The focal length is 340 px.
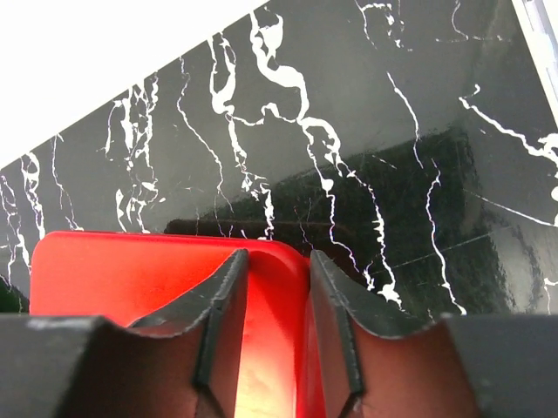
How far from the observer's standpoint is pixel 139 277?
172 mm

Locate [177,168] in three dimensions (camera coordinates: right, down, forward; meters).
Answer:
(-0.075, -0.031, 0.242)

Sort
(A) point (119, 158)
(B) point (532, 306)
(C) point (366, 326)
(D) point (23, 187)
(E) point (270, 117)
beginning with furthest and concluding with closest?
(D) point (23, 187) > (A) point (119, 158) > (E) point (270, 117) > (B) point (532, 306) > (C) point (366, 326)

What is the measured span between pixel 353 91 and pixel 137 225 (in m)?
0.18

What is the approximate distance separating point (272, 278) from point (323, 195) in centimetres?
6.9

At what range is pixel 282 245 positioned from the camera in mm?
157

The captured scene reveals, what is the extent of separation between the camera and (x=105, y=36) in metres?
0.25

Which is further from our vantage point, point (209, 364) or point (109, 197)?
point (109, 197)

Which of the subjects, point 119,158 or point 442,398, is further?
point 119,158

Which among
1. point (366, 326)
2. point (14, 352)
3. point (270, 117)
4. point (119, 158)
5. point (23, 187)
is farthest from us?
point (23, 187)

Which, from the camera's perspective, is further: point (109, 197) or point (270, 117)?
point (109, 197)

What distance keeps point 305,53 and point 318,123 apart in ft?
0.14

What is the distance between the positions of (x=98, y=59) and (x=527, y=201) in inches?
11.79

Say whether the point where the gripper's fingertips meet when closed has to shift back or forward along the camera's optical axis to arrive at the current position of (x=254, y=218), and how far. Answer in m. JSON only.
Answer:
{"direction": "forward", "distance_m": 0.069}

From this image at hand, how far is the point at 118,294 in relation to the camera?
0.581 feet

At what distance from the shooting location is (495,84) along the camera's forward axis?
0.530ft

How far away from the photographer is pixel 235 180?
0.22 metres

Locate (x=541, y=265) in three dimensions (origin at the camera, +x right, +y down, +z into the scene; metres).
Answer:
(0.121, 0.024, 0.157)

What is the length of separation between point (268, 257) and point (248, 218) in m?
0.07

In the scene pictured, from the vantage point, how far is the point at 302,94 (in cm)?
20.2

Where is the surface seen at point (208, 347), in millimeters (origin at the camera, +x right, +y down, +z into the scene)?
(-16, 29, 74)

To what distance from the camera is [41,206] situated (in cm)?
30.9

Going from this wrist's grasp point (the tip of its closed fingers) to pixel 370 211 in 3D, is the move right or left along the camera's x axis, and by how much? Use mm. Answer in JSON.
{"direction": "right", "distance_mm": 51}

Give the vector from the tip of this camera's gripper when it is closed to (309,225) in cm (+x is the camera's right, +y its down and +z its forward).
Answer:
(1.8, -1.2, 5.5)

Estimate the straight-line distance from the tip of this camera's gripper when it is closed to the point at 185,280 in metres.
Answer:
0.05

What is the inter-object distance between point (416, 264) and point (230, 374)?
119mm

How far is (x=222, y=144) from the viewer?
0.741 feet
